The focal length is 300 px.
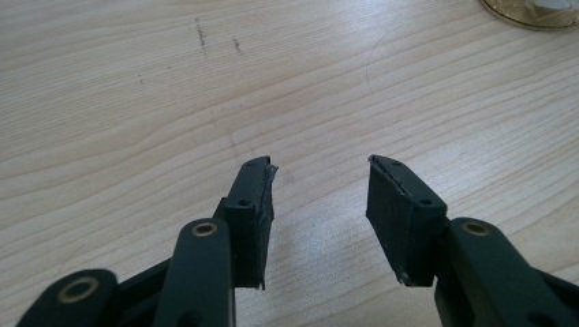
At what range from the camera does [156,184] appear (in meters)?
0.146

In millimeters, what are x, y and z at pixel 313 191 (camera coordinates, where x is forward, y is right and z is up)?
(139, 11, -13)

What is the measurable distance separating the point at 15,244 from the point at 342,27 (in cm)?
21.0

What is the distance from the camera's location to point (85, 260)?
5.16 inches

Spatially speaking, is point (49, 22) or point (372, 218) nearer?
point (372, 218)

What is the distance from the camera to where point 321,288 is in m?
0.119

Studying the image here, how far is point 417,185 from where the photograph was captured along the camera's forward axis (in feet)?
0.258

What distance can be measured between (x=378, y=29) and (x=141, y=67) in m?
0.152

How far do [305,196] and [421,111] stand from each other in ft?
0.256

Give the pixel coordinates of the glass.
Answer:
[530,14]

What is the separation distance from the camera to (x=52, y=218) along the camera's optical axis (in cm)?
14.2

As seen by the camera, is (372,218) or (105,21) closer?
(372,218)

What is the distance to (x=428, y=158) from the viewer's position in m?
0.143

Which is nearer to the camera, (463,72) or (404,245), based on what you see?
(404,245)

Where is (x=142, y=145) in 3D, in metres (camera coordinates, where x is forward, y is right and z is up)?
(0.158, -0.079, 0.010)

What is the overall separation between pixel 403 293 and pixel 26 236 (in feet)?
0.561

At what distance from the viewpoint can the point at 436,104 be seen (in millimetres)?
157

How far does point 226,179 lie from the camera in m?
0.145
